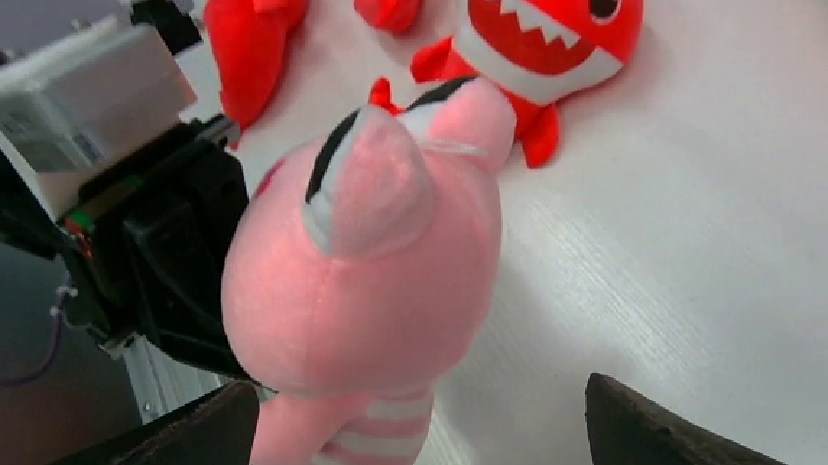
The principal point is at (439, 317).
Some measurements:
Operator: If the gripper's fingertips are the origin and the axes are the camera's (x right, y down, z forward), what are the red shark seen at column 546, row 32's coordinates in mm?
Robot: (72, -198, 206)
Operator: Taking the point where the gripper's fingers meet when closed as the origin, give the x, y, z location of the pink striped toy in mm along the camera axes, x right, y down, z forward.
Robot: (-18, -33, 16)
